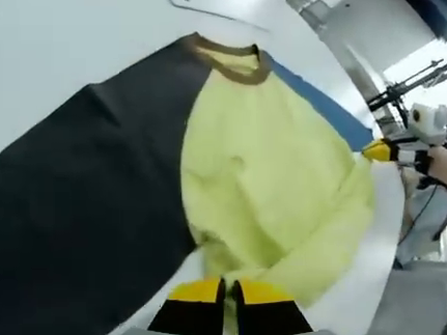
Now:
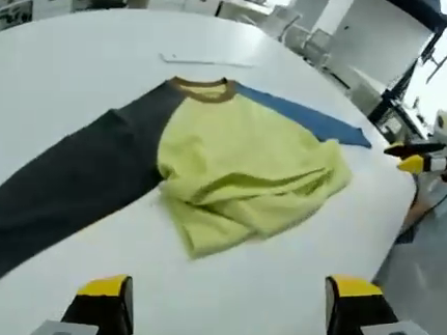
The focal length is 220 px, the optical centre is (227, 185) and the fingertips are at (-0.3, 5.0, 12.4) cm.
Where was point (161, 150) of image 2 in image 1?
[186, 177]
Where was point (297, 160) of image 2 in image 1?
[337, 184]
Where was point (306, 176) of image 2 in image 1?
[345, 209]
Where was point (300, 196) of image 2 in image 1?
[341, 241]
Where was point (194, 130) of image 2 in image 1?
[228, 133]
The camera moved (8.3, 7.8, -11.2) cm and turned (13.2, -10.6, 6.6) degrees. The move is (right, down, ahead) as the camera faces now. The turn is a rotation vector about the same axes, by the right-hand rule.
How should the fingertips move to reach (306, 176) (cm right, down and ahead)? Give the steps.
In image 1: (345, 209)
Lens distortion: too large to triangulate
Depth by eye ≈ 30.4 cm
Right of the camera ≈ 11.4 cm
Down from the camera ≈ -1.3 cm
Offset = (right, down, depth) - fingertips = (11.4, -1.3, 30.4) - (-0.3, 5.0, 12.4) = (11.7, -6.3, 18.0) cm
Is that point where the fingertips would close? no
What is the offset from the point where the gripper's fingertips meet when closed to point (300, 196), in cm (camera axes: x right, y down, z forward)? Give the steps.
In image 1: (341, 241)
Lens distortion: too large to triangulate
Depth by eye ≈ 28.8 cm
Right of the camera ≈ 9.9 cm
Down from the camera ≈ 1.5 cm
Offset = (right, down, depth) - fingertips = (9.9, 1.5, 28.8) - (-0.3, 5.0, 12.4) = (10.2, -3.5, 16.4) cm
Is that point where the fingertips would close? no
